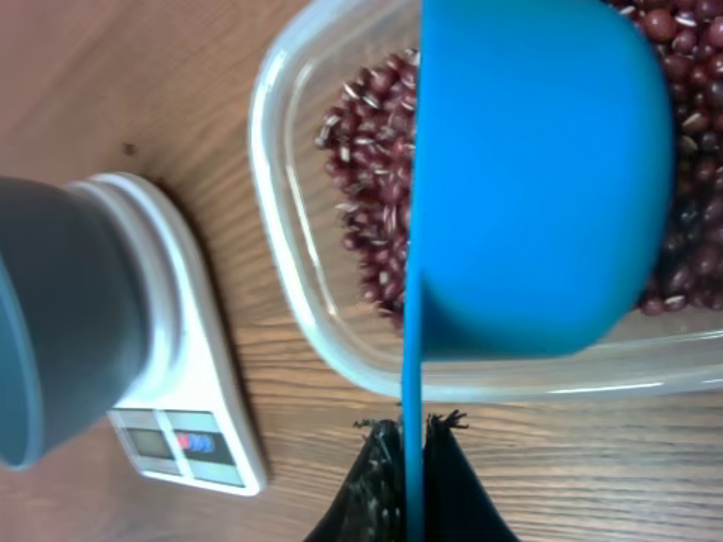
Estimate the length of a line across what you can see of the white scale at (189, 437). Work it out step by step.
True size ~ 21.5 cm
Opposite edges: (105, 175), (202, 486)
Apparent size = sqrt((202 - 105)**2 + (486 - 175)**2) = 326 px
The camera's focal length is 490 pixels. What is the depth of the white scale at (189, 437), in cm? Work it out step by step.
Distance = focal length * true size / apparent size = 490 * 21.5 / 326 = 32.3 cm
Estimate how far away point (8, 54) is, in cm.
40.0
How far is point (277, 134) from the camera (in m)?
0.153
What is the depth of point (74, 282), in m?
0.236
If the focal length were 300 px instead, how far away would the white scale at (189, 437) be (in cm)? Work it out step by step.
Distance = focal length * true size / apparent size = 300 * 21.5 / 326 = 19.8 cm
